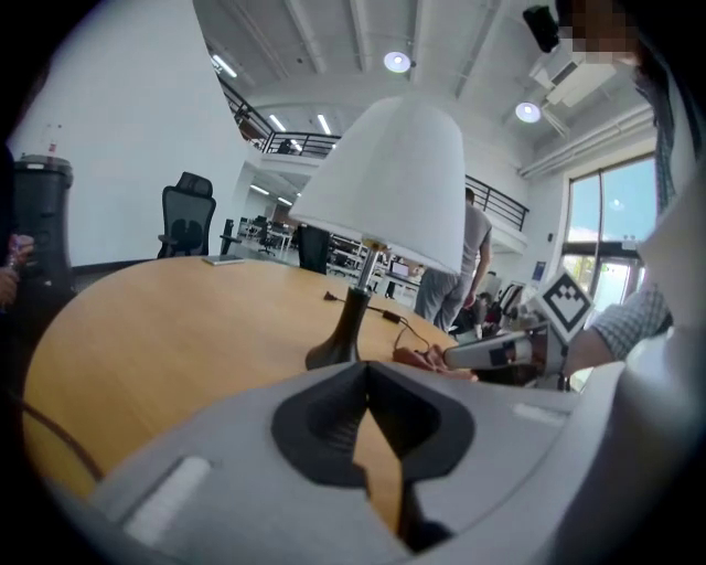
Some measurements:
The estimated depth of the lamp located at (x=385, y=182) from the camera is 12 cm.
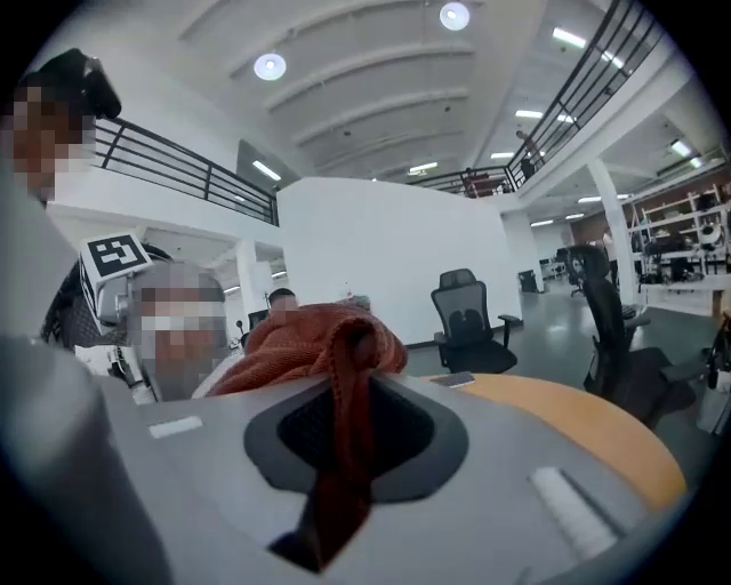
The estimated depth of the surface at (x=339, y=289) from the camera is 266 cm.
